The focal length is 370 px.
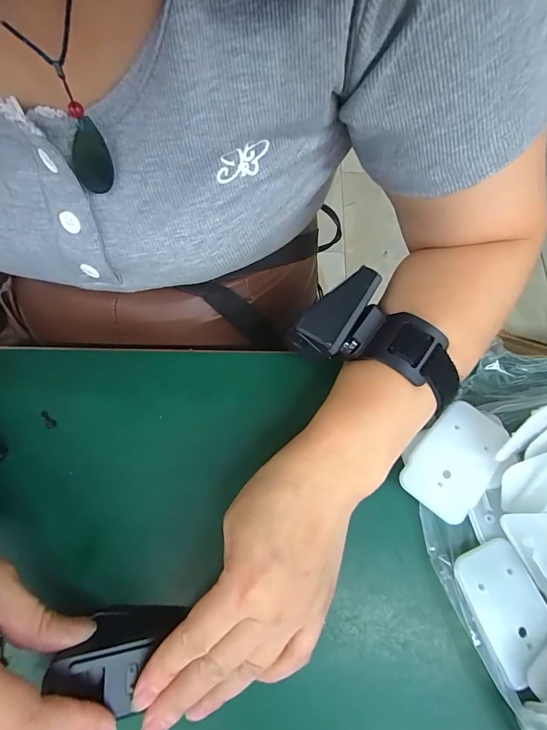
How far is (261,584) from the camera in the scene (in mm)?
173

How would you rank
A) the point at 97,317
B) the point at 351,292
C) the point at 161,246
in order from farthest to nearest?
the point at 97,317, the point at 351,292, the point at 161,246

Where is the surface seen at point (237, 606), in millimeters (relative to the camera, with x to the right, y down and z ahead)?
(-17, 112, 174)

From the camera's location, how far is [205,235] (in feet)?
0.691

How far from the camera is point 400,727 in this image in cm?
20.3

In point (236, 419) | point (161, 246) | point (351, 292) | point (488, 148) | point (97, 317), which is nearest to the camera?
point (488, 148)

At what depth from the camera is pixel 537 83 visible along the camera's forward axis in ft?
0.529

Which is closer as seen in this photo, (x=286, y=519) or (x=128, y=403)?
(x=286, y=519)

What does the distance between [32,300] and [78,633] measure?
27.3cm

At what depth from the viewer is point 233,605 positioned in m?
0.174

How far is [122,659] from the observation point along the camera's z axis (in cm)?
19.2

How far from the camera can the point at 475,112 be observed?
16.5 centimetres

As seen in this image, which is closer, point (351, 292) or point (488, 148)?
point (488, 148)

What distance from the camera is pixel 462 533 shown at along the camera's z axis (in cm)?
23.2

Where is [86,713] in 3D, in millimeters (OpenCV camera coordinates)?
(-84, 156, 167)

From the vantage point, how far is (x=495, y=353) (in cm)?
24.5

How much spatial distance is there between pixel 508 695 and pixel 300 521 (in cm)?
13.9

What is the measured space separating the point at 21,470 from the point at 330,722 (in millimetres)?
243

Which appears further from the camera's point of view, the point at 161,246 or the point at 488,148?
the point at 161,246

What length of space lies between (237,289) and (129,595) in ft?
0.765

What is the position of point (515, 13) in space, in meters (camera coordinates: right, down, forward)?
(0.091, -0.132, 0.140)

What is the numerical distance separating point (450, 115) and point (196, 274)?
0.153 m

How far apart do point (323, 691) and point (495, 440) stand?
17.7cm
